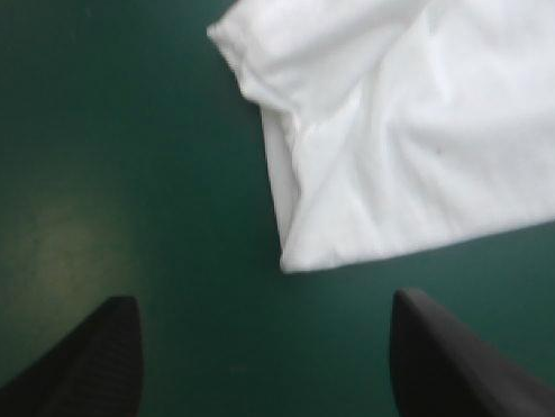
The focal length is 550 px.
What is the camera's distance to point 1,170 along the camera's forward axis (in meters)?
0.251

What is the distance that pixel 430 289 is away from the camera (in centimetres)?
25.8

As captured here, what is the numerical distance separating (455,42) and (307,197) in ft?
0.304

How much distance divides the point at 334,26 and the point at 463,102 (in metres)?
0.066

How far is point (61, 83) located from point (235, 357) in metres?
0.149

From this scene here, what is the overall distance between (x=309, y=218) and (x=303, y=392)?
82 mm

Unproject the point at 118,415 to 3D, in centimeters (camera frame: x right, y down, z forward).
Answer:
(-2.9, 3.8, 10.3)

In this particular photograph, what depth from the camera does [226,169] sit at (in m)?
0.251

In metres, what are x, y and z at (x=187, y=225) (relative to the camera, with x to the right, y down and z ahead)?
(-0.042, 0.008, 0.254)

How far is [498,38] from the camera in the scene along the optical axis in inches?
9.54

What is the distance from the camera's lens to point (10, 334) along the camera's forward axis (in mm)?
261

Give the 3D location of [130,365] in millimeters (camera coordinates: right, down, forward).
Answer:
(-29, 31, 109)

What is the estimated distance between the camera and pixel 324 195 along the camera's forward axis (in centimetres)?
25.0

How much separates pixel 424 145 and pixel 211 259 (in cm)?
10.9

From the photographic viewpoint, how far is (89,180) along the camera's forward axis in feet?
0.825

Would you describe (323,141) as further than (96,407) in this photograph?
Yes

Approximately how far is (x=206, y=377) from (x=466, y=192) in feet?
0.481

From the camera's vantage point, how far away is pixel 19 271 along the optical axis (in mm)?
257

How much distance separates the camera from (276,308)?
0.851ft

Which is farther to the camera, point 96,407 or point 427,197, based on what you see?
point 427,197
